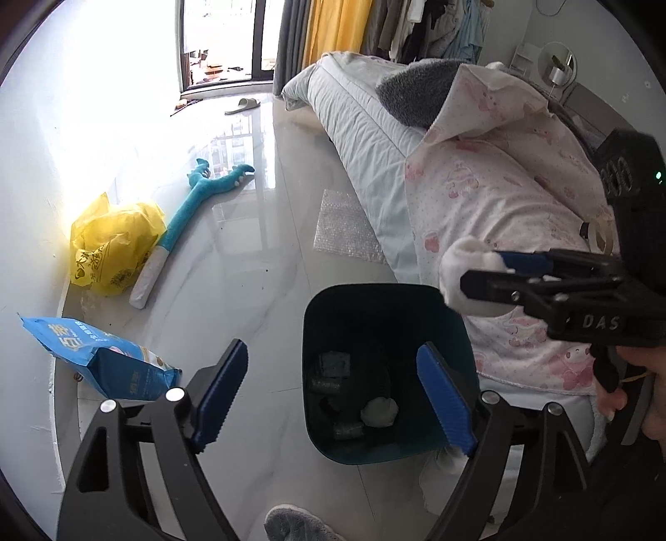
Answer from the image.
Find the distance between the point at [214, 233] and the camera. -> Close to 27.7 inches.
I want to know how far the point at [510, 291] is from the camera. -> The depth is 4.4 inches.
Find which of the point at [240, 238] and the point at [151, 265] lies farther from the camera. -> The point at [240, 238] is further.
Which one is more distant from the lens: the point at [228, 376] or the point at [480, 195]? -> Looks like the point at [480, 195].
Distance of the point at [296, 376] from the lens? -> The point at [296, 376] sits about 20.5 inches away.
